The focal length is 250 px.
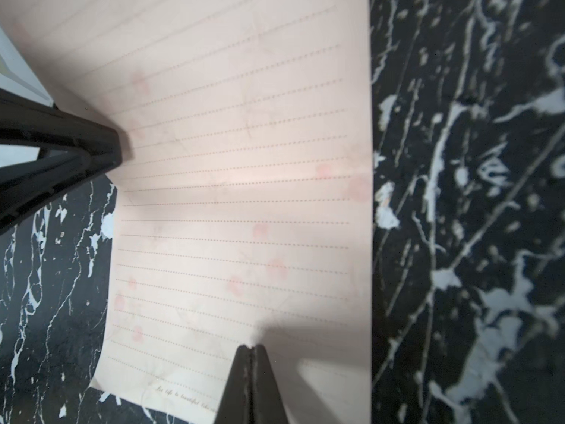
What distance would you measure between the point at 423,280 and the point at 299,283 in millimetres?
40

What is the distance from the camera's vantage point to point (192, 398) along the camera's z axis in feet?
0.36

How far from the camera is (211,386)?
0.352 ft

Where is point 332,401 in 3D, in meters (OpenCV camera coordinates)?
(0.017, 0.062, 0.090)

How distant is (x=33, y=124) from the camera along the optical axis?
0.236 feet

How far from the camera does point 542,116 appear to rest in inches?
3.08

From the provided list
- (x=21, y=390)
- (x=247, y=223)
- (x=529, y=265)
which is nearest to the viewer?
(x=529, y=265)

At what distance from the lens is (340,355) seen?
0.09 meters

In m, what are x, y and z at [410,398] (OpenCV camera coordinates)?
(0.039, 0.054, 0.083)

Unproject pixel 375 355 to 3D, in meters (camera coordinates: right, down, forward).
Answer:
(0.030, 0.045, 0.087)

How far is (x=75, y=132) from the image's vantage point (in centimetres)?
8.3

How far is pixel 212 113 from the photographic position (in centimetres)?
9.9

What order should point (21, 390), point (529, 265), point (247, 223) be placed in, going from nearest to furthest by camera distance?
point (529, 265), point (247, 223), point (21, 390)

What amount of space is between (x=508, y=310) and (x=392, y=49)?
0.08 metres

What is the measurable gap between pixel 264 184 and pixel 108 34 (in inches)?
3.15

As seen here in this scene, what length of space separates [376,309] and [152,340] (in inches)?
4.23

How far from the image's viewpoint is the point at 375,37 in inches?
3.70

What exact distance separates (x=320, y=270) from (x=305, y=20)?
8.3 cm

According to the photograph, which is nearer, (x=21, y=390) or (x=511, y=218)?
(x=511, y=218)

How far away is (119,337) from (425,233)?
6.13 inches

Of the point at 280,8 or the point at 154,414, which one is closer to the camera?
the point at 280,8

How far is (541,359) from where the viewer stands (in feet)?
0.24
